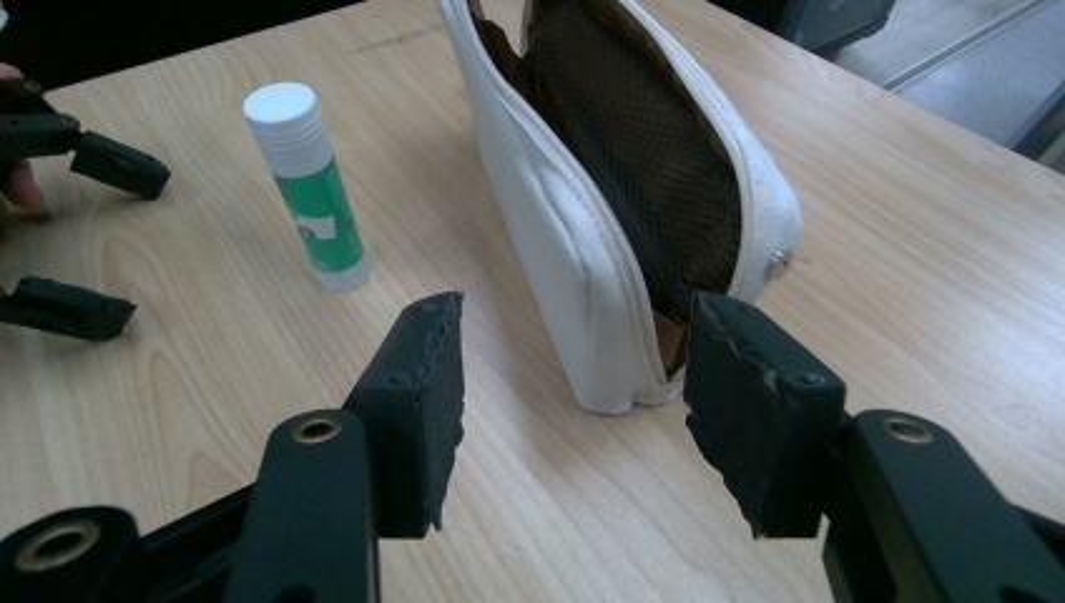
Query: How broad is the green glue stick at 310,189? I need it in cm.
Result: 2.3 cm
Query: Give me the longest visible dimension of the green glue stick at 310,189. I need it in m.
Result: 0.097 m
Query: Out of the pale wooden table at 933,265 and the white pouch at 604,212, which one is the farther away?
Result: the pale wooden table
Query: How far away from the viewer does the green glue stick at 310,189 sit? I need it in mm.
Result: 215 mm
